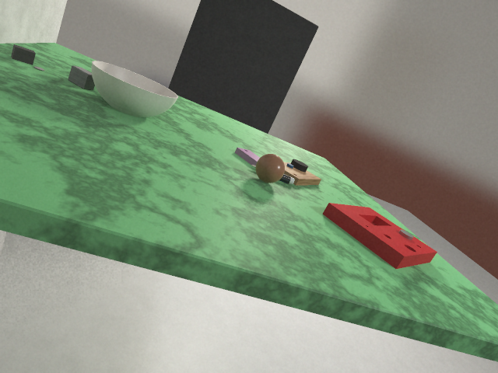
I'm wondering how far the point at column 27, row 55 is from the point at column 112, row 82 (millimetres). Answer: 233
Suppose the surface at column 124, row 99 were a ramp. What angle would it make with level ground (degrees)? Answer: 57
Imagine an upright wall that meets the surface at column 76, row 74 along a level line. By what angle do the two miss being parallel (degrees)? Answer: 0
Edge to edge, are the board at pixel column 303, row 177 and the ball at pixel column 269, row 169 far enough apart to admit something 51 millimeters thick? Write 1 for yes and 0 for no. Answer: 1
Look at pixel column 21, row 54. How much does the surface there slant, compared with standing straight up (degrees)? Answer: 0
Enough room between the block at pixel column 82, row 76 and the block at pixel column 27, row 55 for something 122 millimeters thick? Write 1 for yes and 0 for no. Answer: 0
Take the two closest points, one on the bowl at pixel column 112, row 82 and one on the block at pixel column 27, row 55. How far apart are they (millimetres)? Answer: 133
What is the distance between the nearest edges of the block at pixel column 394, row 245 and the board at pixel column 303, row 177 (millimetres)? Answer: 121
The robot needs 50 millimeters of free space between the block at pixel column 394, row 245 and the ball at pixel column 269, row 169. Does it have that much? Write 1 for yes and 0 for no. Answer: 1
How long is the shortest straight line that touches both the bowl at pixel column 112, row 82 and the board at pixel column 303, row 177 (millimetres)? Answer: 249
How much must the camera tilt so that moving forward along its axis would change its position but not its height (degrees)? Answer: 17
